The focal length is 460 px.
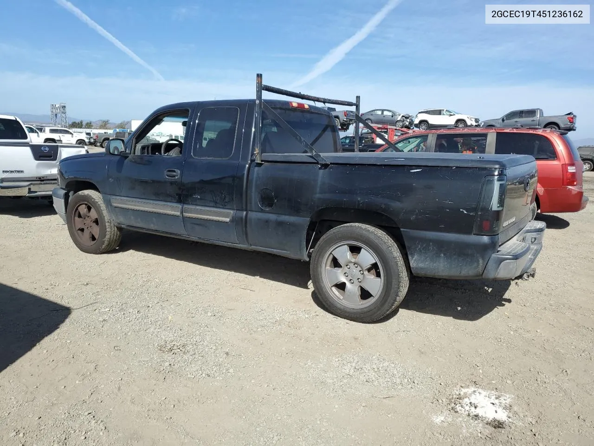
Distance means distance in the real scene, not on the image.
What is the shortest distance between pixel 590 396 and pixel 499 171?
1.55 m

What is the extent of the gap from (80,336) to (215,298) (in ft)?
4.09

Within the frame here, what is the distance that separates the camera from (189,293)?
458 centimetres

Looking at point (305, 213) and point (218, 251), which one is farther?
point (218, 251)

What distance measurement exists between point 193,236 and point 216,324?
4.33 feet

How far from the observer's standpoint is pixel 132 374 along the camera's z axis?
3084mm

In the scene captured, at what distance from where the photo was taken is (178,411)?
2.70 metres

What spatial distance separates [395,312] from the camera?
414 centimetres

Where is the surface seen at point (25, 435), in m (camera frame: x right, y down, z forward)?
(-1.47, 1.15, 2.47)

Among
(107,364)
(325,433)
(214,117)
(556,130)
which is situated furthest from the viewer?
(556,130)

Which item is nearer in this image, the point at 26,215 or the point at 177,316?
the point at 177,316

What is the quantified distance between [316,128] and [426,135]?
12.9 ft

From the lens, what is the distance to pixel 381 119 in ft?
104

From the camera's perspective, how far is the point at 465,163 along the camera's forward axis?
10.9 ft

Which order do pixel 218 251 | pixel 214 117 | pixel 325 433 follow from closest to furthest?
pixel 325 433
pixel 214 117
pixel 218 251

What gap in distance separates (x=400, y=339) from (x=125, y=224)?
11.7ft

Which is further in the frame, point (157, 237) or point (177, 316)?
point (157, 237)

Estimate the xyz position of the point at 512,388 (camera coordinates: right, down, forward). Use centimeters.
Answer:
(139, 107, 296)

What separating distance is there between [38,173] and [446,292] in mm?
7505

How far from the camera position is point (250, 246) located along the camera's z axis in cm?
451

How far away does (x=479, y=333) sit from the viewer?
376 cm

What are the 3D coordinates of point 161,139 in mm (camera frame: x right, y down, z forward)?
(-5794, -3568, 19562)

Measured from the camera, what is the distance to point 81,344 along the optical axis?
3.48 m
